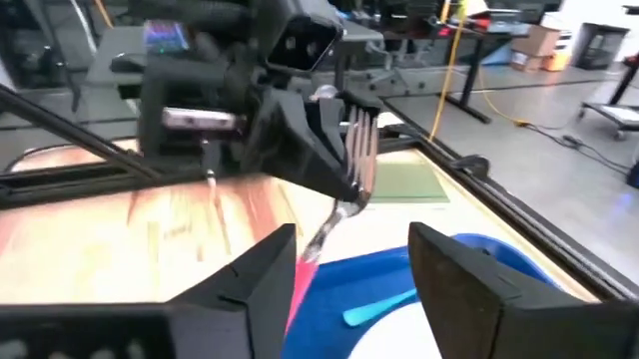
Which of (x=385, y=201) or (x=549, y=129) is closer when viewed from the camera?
(x=385, y=201)

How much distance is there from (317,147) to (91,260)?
35.3 cm

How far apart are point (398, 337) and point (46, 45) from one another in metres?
3.70

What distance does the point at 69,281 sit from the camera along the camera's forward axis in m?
0.36

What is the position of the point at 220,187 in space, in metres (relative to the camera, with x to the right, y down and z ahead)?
(-0.171, 0.012, 0.525)

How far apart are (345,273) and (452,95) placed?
3503mm

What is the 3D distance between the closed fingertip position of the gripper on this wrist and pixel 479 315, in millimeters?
48

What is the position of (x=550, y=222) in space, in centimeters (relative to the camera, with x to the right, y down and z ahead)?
(131.8, 25.0, 190.3)

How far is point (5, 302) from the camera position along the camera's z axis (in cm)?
33.9

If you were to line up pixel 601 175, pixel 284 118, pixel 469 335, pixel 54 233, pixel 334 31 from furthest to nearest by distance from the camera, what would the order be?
1. pixel 601 175
2. pixel 54 233
3. pixel 334 31
4. pixel 284 118
5. pixel 469 335

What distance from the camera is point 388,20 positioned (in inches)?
81.65

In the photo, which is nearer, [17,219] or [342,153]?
[342,153]

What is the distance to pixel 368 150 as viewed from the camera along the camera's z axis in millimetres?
216

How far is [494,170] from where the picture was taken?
2.34 metres

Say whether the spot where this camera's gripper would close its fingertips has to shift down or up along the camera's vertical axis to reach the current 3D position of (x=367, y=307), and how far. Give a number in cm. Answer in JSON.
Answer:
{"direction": "down", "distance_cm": 12.3}

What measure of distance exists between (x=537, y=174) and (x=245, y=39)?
8.688 ft

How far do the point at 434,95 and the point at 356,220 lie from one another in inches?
131.92

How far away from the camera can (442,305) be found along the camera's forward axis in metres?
0.08

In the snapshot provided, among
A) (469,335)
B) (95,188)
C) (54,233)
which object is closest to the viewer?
(469,335)

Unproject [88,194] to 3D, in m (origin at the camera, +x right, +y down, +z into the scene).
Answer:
(-0.355, 0.022, 0.481)

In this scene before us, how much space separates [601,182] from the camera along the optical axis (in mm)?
2310

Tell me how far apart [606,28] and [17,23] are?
22.680 feet

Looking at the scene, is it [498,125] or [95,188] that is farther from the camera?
[498,125]

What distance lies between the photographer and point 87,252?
1.305 feet

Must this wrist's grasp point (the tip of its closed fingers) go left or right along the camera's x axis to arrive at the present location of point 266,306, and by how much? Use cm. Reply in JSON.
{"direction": "left", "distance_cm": 2.3}

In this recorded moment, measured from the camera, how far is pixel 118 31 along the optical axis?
3.455 ft

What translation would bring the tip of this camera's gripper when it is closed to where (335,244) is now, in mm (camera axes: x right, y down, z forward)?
(2, 69, 333)
